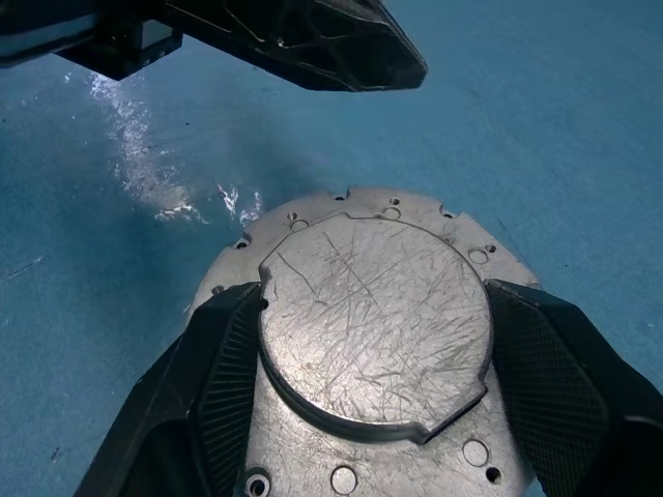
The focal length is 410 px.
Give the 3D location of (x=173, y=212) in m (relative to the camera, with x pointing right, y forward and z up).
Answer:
(-0.067, 0.177, 0.017)

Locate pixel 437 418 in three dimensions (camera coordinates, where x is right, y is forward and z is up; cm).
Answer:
(2.2, 8.2, -3.4)

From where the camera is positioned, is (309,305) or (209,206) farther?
(209,206)

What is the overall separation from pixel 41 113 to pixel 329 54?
18.5 centimetres

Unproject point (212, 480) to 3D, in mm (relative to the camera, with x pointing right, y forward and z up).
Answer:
(-19, 67, -38)

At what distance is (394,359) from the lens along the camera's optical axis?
0.089m

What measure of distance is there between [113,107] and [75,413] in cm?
15.7

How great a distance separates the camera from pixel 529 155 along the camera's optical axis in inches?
8.34

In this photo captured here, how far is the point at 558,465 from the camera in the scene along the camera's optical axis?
6.9 cm

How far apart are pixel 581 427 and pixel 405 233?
0.058m

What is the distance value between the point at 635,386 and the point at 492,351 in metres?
0.031

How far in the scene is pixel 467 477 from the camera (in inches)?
3.10

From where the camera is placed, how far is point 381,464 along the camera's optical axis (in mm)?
80

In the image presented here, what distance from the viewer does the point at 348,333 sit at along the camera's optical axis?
0.093m

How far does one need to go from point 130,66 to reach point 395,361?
0.101 metres

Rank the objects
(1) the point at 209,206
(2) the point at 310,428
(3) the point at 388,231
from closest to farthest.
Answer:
(2) the point at 310,428
(3) the point at 388,231
(1) the point at 209,206

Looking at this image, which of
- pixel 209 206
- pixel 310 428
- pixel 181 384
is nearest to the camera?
pixel 181 384

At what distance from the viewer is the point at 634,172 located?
20.4 cm

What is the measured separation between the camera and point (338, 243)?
0.107m

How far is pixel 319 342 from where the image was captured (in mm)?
92

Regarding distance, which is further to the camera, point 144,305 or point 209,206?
point 209,206

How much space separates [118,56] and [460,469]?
12.5cm

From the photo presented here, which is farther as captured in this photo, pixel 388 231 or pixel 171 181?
pixel 171 181
